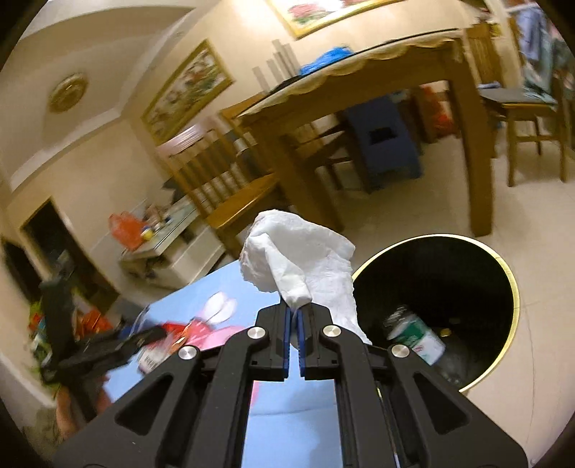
| the crumpled tissue at (298, 252) observed depth (centimeters) | 12.8 |
